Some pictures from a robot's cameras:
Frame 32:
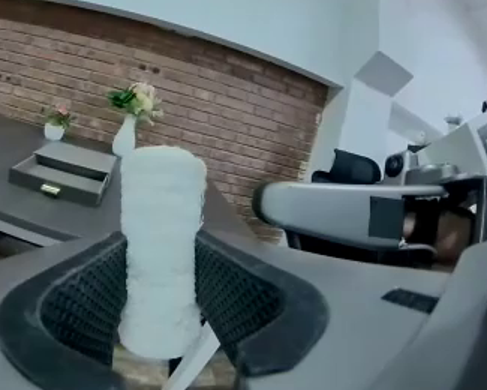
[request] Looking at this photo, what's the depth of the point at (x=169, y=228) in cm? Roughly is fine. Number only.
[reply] 10
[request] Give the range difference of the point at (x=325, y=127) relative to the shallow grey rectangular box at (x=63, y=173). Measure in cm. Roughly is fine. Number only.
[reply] 89
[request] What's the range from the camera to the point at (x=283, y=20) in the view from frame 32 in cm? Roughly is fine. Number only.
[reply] 99
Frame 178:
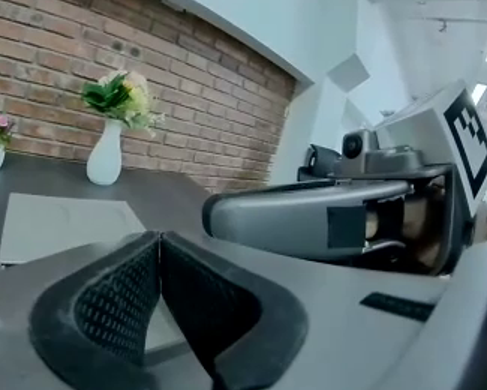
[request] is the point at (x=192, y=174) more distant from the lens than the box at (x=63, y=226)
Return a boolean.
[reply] True
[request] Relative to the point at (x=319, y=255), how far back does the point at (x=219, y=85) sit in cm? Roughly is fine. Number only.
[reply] 83
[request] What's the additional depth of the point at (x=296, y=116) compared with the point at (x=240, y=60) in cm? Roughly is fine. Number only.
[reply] 42
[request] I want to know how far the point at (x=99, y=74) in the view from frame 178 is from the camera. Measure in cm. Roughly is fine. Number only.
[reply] 55
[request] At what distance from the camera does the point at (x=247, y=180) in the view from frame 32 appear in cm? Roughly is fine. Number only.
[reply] 137
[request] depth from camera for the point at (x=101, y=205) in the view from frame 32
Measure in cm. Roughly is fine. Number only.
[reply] 48
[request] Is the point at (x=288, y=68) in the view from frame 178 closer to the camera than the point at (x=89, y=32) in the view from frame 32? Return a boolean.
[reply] False
